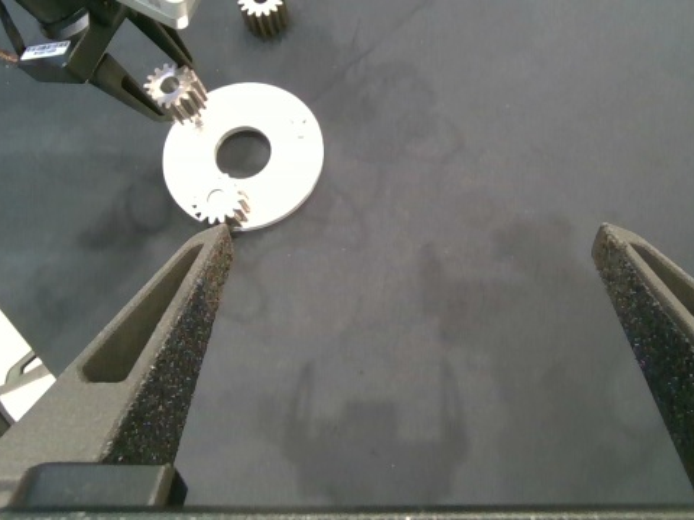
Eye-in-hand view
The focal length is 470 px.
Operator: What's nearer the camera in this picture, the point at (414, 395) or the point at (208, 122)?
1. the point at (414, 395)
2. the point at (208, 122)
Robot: 1.
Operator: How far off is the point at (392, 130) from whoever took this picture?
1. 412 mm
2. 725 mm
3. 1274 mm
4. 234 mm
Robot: 1.
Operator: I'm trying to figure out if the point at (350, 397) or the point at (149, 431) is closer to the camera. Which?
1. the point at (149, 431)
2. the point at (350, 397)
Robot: 1.
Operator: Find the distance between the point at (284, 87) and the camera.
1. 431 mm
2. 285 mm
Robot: 1.
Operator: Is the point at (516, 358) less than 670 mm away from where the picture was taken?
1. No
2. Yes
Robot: 2.
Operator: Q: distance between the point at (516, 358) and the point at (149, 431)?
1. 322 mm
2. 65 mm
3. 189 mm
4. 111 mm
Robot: 1.
